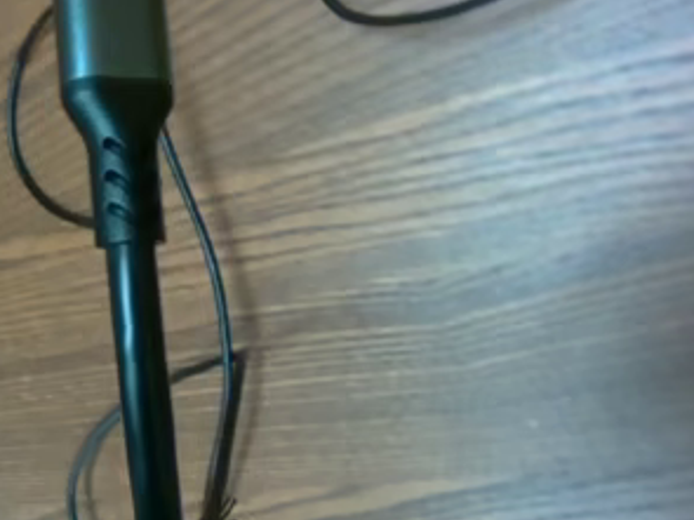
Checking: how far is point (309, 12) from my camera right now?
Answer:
35.4 centimeters
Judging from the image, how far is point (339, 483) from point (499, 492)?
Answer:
7.4 centimeters
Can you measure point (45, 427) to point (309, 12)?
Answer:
28.3 centimeters
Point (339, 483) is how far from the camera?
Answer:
37.6 centimeters
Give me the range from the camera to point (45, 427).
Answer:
43.9 centimeters
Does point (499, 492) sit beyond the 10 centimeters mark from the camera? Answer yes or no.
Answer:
yes
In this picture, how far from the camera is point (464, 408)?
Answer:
35.1 centimeters
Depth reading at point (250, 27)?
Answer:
36.4 centimeters
